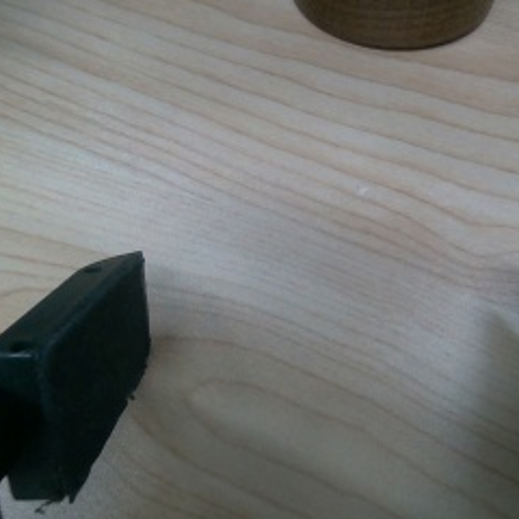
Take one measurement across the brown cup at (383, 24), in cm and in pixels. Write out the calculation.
Actual size ≈ 4.9 cm
Edges: (316, 24), (478, 24)
Apparent size = 478 − 316 = 162 px
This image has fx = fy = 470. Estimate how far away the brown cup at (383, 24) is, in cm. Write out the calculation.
Depth = focal length × actual size / apparent size = 470 × 4.9 / 162 = 14.2 cm
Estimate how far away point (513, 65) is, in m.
0.139
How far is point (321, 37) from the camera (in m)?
0.145
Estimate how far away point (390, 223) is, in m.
0.114
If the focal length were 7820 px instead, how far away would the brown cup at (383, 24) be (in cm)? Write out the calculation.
Depth = focal length × actual size / apparent size = 7820 × 4.9 / 162 = 236.5 cm
